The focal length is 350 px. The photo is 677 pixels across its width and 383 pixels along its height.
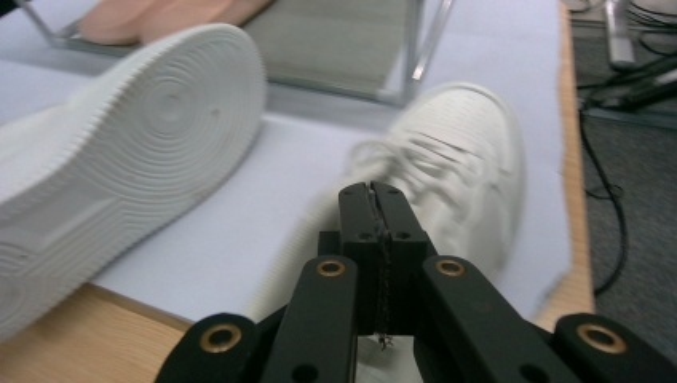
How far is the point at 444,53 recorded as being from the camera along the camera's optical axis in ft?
1.194

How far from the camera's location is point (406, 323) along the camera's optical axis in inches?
3.11

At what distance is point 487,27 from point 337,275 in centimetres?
40.9

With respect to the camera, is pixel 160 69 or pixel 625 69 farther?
pixel 625 69

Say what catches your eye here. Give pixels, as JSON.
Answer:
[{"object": "upright white sneaker", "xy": [455, 160]}]

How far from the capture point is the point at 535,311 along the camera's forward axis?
0.211 metres

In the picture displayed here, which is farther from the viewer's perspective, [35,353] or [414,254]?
[35,353]

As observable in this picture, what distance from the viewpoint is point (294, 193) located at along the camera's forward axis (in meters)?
0.275

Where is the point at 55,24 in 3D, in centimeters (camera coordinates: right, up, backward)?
(-40.4, 23.8, -49.3)

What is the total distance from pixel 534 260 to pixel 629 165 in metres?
1.130

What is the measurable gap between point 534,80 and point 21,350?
460 mm

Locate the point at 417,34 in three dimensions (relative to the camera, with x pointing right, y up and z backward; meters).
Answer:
(0.061, 0.120, -0.264)

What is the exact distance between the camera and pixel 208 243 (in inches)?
10.11

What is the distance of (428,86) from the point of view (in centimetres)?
33.5

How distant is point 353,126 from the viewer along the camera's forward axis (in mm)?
312

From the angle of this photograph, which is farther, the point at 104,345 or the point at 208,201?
the point at 208,201

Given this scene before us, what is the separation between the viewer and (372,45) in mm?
380

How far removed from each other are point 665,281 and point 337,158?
39.32 inches
